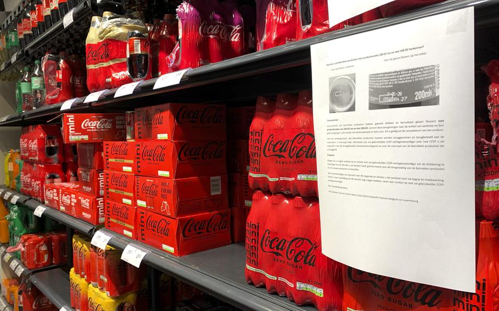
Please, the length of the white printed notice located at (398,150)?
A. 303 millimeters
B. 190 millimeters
A.
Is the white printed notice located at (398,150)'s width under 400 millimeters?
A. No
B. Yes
B.
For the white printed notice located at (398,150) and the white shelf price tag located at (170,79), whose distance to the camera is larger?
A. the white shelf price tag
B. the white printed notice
A.
